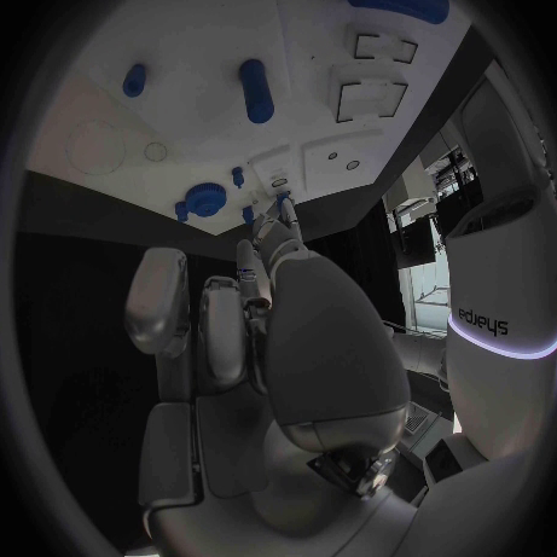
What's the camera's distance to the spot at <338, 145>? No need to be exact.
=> 17 cm.
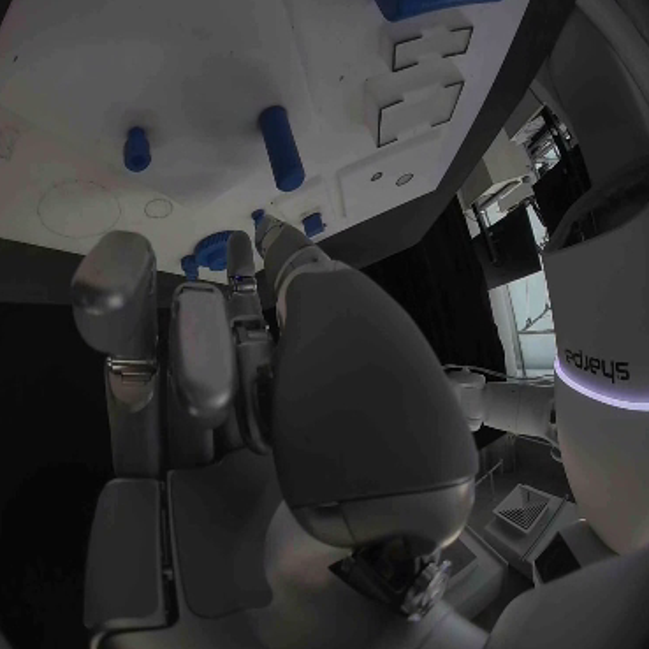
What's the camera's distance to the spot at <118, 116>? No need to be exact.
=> 6 cm.
